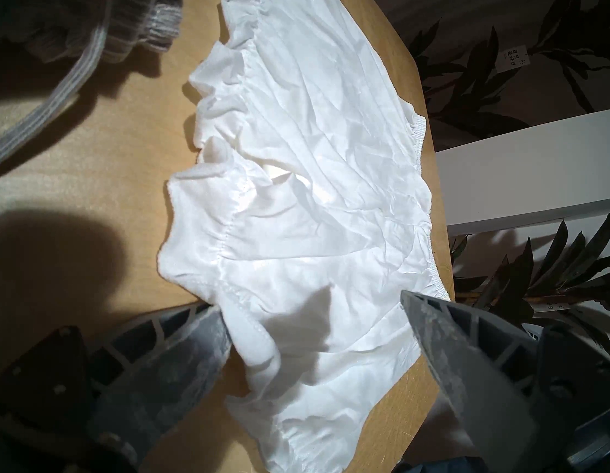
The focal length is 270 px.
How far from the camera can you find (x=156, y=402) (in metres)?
0.068

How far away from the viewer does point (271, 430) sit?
116 mm

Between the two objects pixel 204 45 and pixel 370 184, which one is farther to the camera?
pixel 370 184

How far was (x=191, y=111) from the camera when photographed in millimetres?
111

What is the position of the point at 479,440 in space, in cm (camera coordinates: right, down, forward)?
(4.7, 5.6, 6.0)

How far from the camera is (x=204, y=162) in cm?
10.8

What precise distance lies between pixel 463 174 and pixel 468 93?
503 millimetres

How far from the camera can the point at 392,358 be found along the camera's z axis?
0.199 metres

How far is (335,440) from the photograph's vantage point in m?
0.134

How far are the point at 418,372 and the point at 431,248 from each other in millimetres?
156

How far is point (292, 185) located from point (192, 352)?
7.4cm

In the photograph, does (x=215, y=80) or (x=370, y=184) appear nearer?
(x=215, y=80)

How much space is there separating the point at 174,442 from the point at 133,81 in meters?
0.138

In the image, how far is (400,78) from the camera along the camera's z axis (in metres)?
0.384

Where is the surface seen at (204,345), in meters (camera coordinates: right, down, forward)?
(-0.034, 0.037, 0.090)

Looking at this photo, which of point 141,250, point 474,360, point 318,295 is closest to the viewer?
point 474,360

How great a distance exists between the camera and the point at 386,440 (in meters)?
0.211

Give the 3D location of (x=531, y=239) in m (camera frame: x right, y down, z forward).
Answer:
(0.944, 0.019, 0.975)

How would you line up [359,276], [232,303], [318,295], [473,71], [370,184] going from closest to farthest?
[232,303], [318,295], [359,276], [370,184], [473,71]

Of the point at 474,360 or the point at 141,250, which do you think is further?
the point at 141,250

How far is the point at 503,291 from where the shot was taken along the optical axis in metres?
0.726

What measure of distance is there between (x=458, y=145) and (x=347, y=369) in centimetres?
110.2

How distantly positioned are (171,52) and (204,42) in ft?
0.072
